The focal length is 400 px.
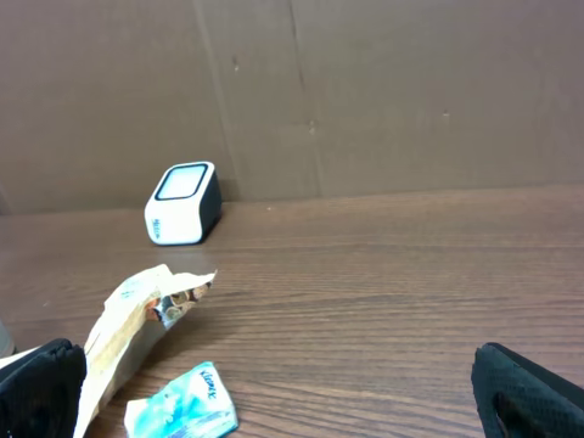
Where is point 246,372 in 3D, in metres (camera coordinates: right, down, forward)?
(-0.040, 0.133, 0.341)

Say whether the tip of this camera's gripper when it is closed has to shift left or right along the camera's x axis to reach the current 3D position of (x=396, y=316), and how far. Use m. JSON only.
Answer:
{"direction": "right", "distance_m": 0.099}

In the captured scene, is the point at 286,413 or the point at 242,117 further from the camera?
the point at 242,117

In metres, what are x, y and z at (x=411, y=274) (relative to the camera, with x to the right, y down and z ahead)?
(0.128, 0.059, 0.424)

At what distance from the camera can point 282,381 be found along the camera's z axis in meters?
0.326

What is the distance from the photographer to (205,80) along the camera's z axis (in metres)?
0.622

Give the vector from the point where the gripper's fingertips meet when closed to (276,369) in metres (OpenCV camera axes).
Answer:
(-0.012, 0.095, 0.244)

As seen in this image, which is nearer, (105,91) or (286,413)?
(286,413)

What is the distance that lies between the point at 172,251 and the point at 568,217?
1.693 ft

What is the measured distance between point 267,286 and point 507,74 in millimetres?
407

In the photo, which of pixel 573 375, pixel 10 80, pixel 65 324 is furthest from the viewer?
pixel 10 80

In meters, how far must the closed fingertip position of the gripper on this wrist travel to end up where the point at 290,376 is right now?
0.253

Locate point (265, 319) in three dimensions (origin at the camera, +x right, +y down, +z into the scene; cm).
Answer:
(-2.7, 10.2, 40.0)

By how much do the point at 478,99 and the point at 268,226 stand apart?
13.35 inches

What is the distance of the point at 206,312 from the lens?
0.427 metres

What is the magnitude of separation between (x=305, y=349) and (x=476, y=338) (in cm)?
14.4

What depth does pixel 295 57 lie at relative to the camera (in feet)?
1.858

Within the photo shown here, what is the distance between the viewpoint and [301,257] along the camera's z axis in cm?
49.5

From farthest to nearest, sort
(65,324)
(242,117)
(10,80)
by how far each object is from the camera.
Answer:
1. (10,80)
2. (242,117)
3. (65,324)

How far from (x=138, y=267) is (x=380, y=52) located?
1.458ft

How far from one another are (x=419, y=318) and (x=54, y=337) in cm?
39.1

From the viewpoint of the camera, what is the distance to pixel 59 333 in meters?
0.438

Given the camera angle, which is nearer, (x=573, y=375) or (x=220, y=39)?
(x=573, y=375)

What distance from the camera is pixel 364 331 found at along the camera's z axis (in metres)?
0.361

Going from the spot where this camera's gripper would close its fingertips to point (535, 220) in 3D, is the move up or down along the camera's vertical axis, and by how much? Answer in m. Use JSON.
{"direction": "up", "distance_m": 0.032}

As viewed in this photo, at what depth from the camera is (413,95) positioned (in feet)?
1.798

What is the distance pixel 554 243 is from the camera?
1.400 feet
